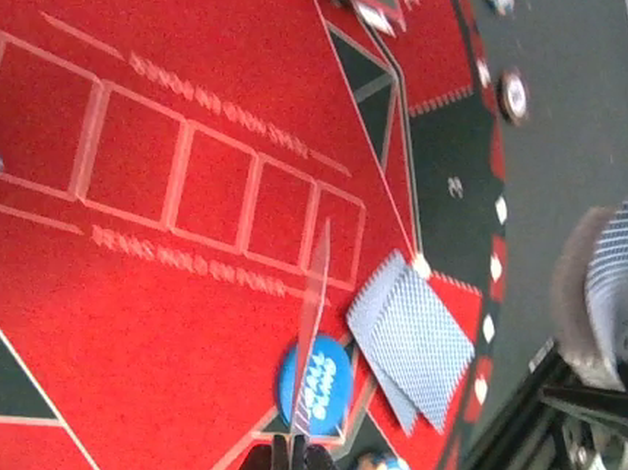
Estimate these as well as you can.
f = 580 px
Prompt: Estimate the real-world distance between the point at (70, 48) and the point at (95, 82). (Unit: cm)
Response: 1.3 cm

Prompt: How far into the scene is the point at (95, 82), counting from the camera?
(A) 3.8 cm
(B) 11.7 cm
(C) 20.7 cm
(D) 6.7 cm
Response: C

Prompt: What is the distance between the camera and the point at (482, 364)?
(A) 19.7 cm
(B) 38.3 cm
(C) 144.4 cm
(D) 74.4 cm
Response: B

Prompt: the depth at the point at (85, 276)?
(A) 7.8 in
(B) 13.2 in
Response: A

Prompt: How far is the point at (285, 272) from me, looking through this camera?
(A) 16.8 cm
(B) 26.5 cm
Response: B

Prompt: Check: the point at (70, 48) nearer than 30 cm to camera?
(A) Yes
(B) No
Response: A

